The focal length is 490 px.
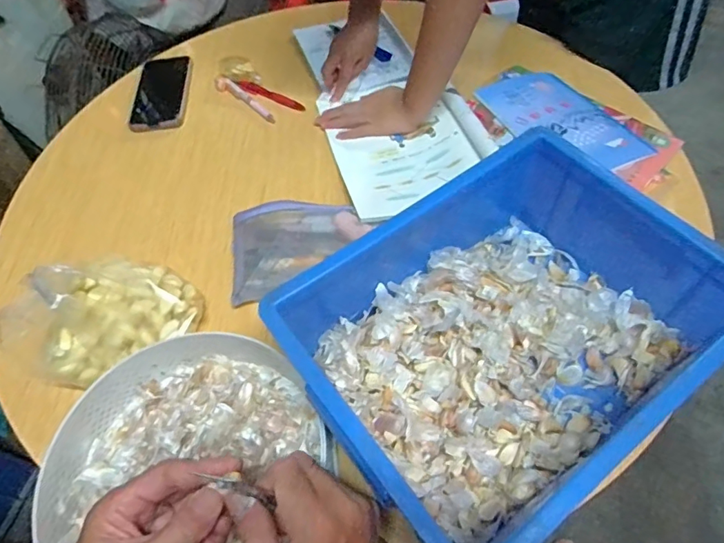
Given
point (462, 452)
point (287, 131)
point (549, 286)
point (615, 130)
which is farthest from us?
point (287, 131)

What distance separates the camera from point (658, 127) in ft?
2.243

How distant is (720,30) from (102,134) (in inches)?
91.81

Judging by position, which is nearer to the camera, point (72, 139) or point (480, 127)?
point (480, 127)

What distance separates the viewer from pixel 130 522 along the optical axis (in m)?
0.298

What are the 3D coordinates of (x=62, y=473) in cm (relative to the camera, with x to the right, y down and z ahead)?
(-26.3, 17.8, 43.0)

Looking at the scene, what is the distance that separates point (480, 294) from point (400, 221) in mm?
132

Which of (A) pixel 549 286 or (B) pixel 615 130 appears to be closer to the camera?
(A) pixel 549 286

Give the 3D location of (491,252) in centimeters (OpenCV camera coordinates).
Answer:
(14.6, -2.0, 54.0)

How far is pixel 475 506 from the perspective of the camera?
0.380m

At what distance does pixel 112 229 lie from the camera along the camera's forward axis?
0.647 m

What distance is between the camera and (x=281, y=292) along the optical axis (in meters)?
0.410

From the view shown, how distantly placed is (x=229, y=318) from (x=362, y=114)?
348mm

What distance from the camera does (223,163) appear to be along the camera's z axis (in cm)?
70.0

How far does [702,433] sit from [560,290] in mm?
716

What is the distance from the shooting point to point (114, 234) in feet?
2.104

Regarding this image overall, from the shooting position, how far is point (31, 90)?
3.649ft

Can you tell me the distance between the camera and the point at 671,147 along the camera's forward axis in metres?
0.643

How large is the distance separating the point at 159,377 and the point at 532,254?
42.8cm

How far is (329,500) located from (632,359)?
34.0cm

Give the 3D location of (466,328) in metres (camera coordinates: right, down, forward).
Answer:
(0.107, 0.058, 0.490)

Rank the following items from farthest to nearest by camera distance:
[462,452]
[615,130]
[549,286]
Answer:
[615,130] > [549,286] > [462,452]

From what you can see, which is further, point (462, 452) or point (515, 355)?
point (515, 355)
